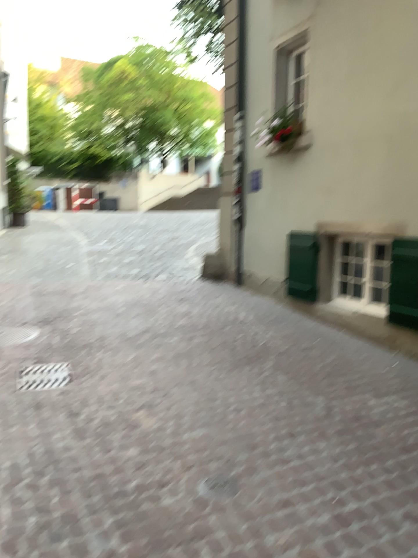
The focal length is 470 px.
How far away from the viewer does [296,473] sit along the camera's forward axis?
8.30 feet

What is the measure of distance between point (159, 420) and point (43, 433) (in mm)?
718

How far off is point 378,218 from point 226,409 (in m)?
2.57

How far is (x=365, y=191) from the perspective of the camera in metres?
4.72

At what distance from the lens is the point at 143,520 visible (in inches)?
84.1

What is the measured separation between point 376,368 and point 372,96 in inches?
102

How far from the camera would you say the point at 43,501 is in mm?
2240

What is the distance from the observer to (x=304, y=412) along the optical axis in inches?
128

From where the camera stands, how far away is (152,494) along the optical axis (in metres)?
2.32

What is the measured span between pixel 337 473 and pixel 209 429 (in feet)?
2.74

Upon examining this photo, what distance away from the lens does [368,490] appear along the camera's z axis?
2391mm

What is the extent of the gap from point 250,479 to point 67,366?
6.98 feet

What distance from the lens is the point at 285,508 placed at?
7.39ft

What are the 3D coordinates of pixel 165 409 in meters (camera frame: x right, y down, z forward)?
(-0.31, 0.92, 3.24)

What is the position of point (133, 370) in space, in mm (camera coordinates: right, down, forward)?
(-650, 785, 3941)

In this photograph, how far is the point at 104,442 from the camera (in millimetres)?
2789

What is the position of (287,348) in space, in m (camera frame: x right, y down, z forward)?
(0.76, 0.70, 4.55)
